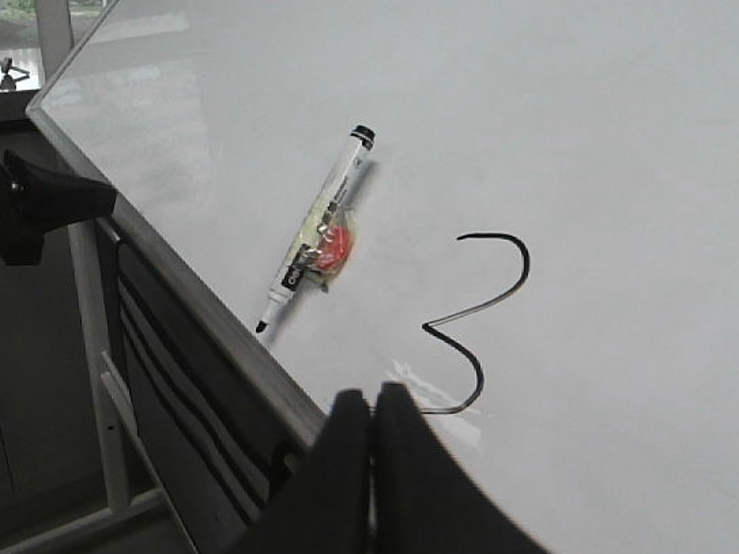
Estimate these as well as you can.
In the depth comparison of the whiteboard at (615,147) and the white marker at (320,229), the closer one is the whiteboard.
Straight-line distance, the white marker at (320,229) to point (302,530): 32.9 cm.
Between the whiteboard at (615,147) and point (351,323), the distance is 16.8 cm.
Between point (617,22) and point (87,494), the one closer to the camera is point (617,22).
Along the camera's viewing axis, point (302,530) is 7.2 cm out.
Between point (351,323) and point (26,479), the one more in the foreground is point (351,323).
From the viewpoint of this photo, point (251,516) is 49.1 cm away.
